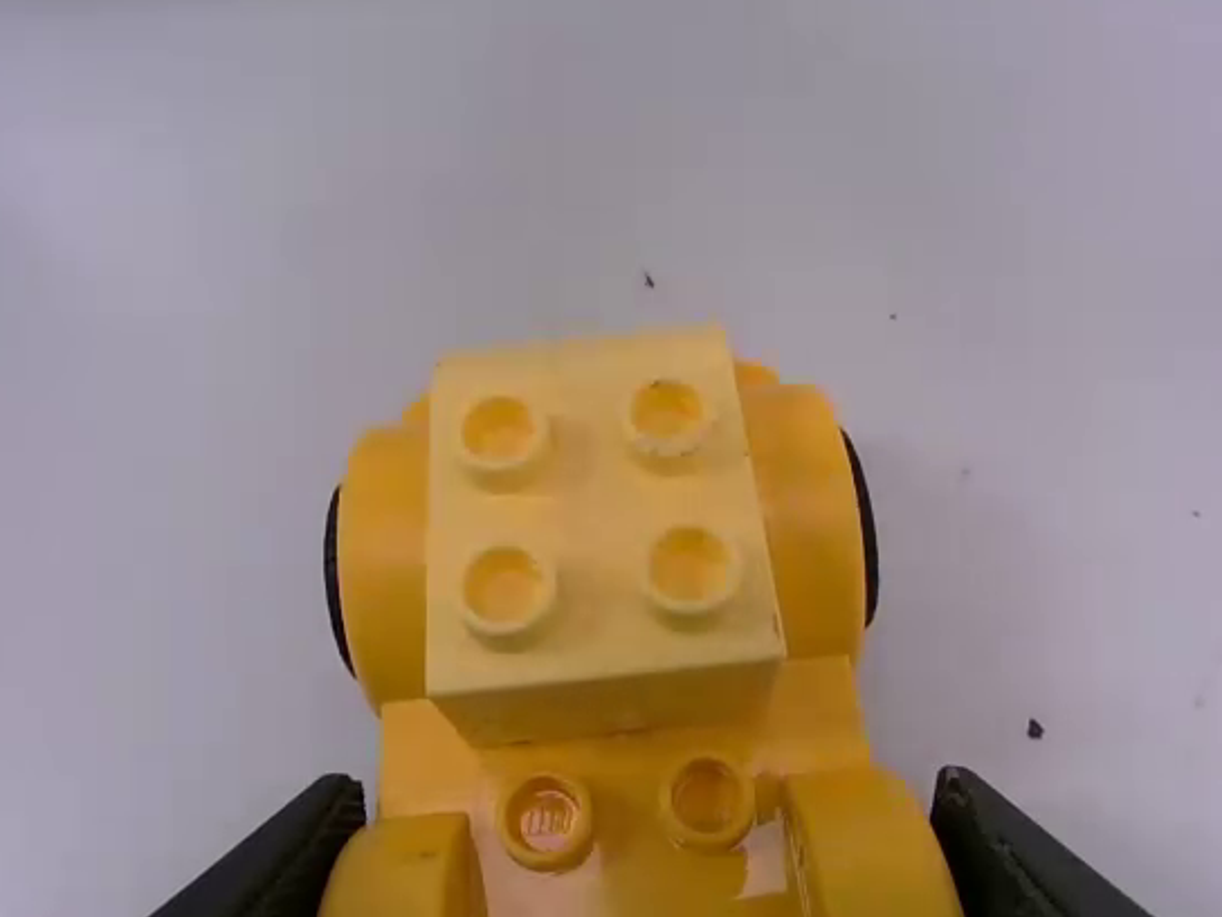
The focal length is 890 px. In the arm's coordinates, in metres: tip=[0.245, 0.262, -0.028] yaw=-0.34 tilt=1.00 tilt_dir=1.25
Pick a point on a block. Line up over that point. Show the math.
Block: pixel (603, 587)
Where the gripper would land: (644, 825)
Error right in the picture ~ -0.003 m
Error up in the picture ~ 0.014 m
Picture right, in the arm's axes = (cos(yaw), sin(yaw)) = (cos(-0.34), sin(-0.34)) = (0.943, -0.333)
Picture up, in the arm's axes = (-sin(yaw), cos(yaw)) = (0.333, 0.943)
Move = error right * picture right + error up * picture up = -0.003 * (0.943, -0.333) + 0.014 * (0.333, 0.943) = (0.002, 0.014) m
Target = tip + move = (0.245, 0.262) + (0.002, 0.014) = (0.247, 0.276) m
Length of the move = sqrt(0.002**2 + 0.014**2) = 0.014 m
Lined up before moving (within 0.02 m)? 0.014 < 0.02, so yes
